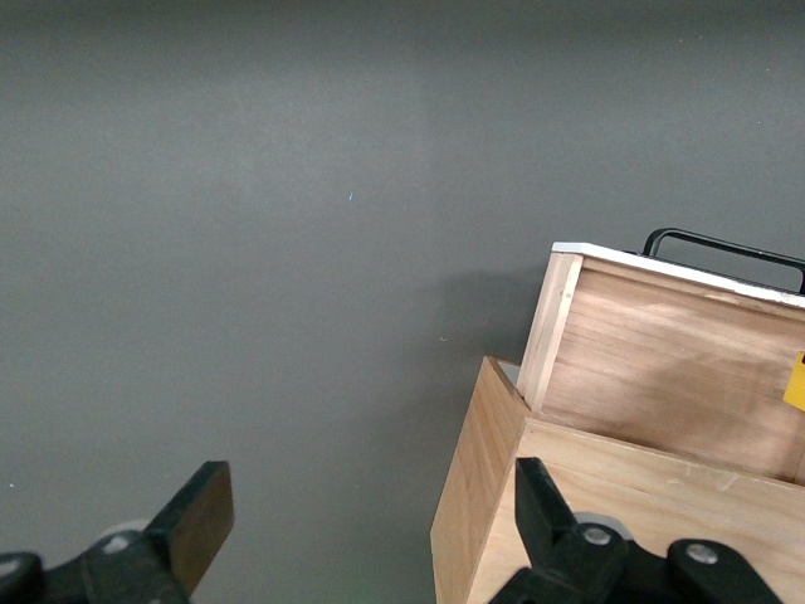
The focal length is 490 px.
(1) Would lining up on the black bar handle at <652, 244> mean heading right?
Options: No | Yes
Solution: Yes
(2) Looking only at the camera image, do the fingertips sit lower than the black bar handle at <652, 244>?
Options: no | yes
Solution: yes
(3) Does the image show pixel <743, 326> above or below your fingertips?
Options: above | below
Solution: above
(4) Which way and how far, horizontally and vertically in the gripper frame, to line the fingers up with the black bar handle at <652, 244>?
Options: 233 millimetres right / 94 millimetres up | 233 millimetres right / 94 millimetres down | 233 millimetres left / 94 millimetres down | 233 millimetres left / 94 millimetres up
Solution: 233 millimetres right / 94 millimetres up
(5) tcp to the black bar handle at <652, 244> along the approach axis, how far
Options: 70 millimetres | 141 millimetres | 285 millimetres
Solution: 285 millimetres
